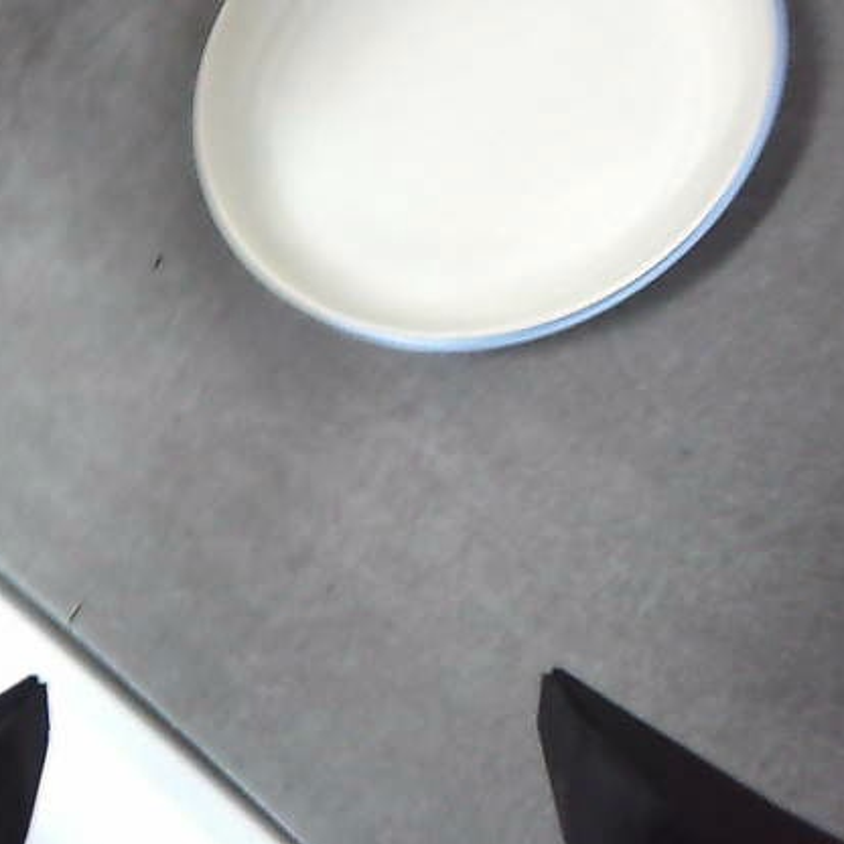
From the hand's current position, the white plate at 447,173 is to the right.
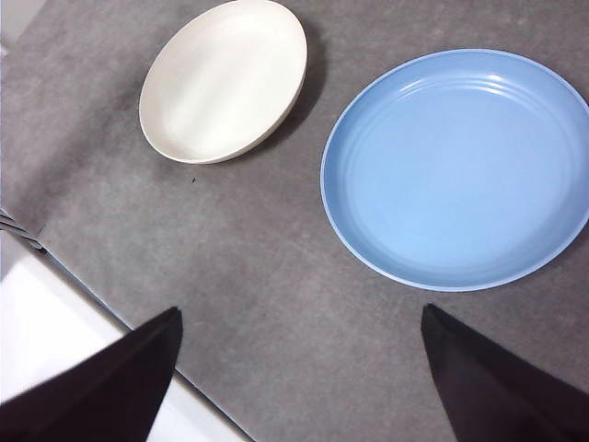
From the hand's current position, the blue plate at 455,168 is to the right.
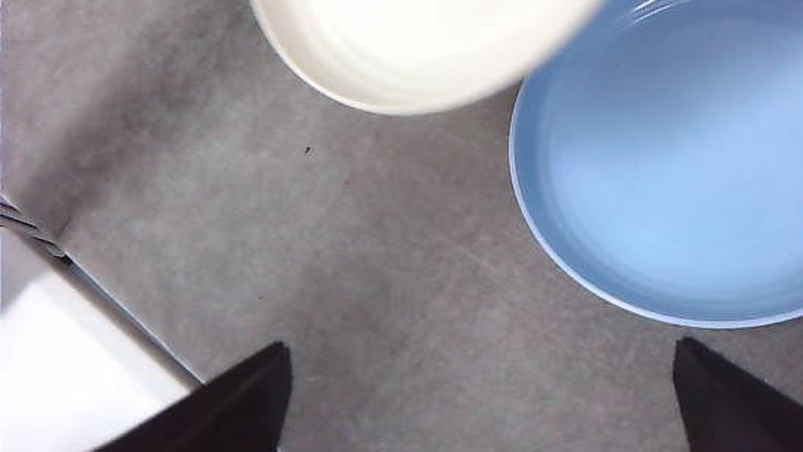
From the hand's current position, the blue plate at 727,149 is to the right.
